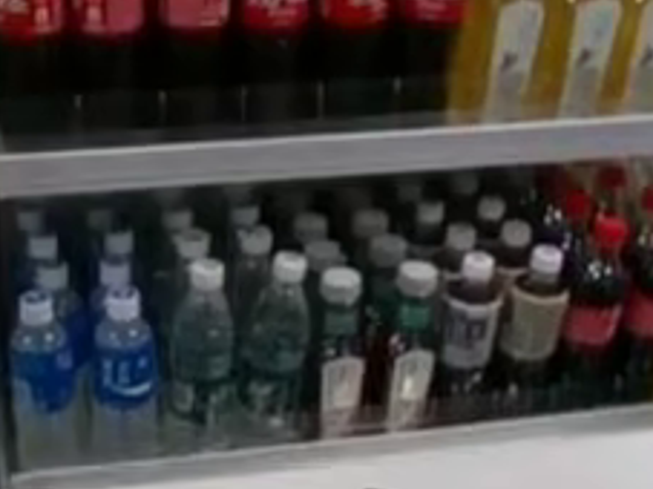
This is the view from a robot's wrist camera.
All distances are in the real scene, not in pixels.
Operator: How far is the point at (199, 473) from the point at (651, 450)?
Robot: Around 63.0 centimeters
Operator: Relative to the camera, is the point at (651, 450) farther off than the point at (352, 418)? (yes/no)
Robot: No
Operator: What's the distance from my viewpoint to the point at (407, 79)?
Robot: Around 90.7 centimeters
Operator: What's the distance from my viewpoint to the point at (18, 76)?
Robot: Around 78.0 centimeters
